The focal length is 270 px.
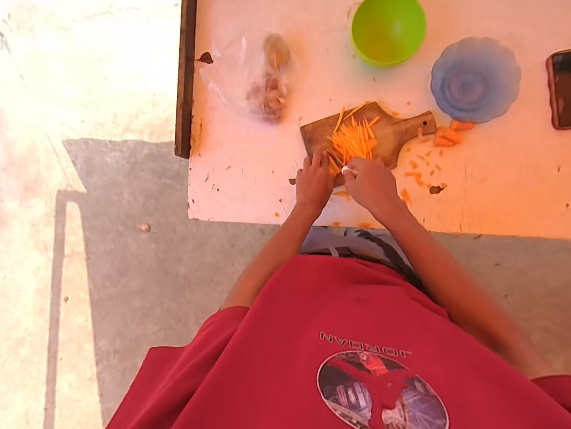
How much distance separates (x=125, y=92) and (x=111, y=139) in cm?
26.1

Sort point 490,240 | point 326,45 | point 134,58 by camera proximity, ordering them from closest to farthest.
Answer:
point 326,45 → point 490,240 → point 134,58

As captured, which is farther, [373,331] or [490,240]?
[490,240]

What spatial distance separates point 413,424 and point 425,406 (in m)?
0.022

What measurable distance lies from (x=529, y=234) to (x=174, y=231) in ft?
4.614

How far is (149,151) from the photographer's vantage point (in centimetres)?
143.7

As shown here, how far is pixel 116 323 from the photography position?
142.8 centimetres

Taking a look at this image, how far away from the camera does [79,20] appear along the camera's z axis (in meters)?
1.443

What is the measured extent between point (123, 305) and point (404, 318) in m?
1.545

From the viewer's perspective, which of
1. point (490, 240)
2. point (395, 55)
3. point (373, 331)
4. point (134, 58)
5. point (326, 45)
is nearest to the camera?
point (373, 331)

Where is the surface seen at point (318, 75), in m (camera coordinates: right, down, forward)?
(0.079, -0.338, 0.650)

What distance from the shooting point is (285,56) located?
621 millimetres

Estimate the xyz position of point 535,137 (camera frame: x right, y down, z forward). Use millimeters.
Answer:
(561, -173, 601)

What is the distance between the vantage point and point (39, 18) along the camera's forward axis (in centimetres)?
149.6

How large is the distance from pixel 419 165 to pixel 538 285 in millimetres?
1187

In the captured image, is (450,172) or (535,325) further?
(535,325)

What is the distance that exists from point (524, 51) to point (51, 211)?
2039 millimetres

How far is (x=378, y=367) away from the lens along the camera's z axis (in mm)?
232

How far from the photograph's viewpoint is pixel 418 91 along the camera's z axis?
616 mm

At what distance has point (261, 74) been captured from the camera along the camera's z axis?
0.645 meters

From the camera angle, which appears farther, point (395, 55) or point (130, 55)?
point (130, 55)

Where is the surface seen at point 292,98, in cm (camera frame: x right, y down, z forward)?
(1.7, -27.9, 64.6)

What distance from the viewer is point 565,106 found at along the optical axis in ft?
1.926
